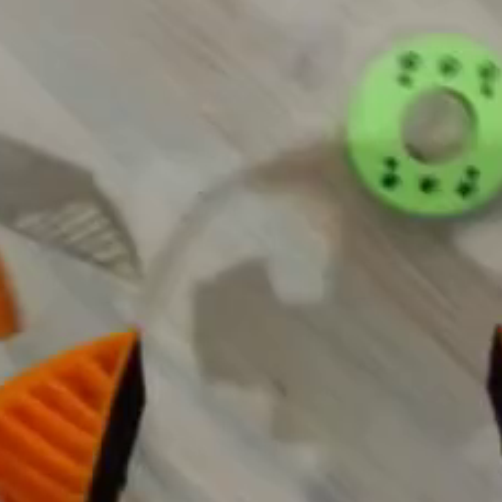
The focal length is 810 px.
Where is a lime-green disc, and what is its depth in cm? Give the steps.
Position in the image: (441, 62)
Endpoints: (437, 36), (437, 216)
Span in the image = 216 - 36 = 180 px
Real span ≈ 8.6 cm
Distance = focal length · real span / span in the image = 810 · 8.6 / 180 = 38.7 cm
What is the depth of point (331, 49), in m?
0.405
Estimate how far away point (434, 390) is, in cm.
43.5
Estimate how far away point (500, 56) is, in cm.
40.5
